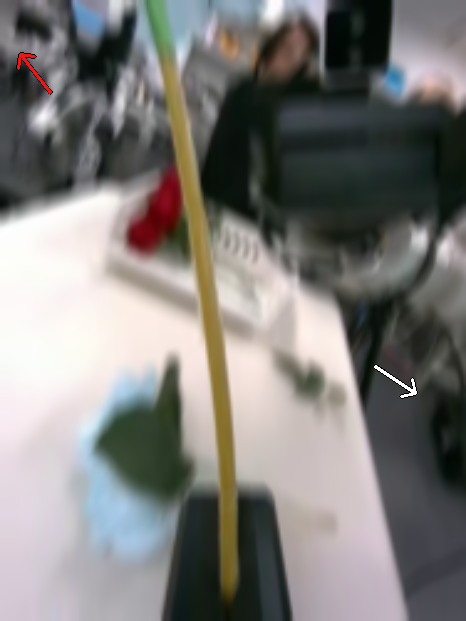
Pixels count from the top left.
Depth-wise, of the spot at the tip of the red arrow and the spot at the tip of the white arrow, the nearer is the spot at the tip of the red arrow.
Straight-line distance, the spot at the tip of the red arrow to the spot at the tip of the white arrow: 305.0 cm.
